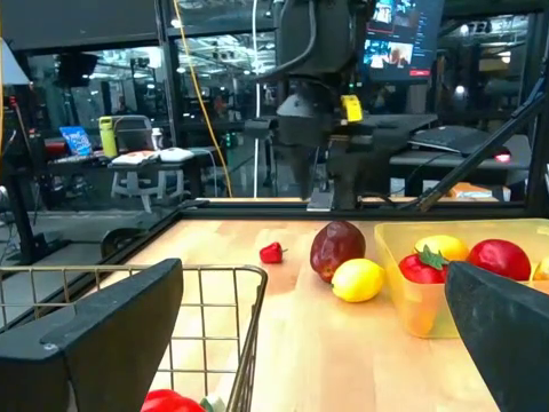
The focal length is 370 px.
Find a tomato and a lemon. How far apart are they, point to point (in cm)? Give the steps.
Tomato: pixel (499, 255), depth ≈ 41.7 cm
Lemon: pixel (358, 274), depth ≈ 44.9 cm
Gap in the image plane ≈ 15.6 cm
Depth gap = 44.9 - 41.7 = 3.2 cm
Distance = sqrt(gap in the image plane^2 + depth gap^2) = sqrt(15.6^2 + 3.2^2) = 15.9 cm
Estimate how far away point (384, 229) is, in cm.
53.3
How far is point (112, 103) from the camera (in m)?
3.438
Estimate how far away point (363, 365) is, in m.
0.354
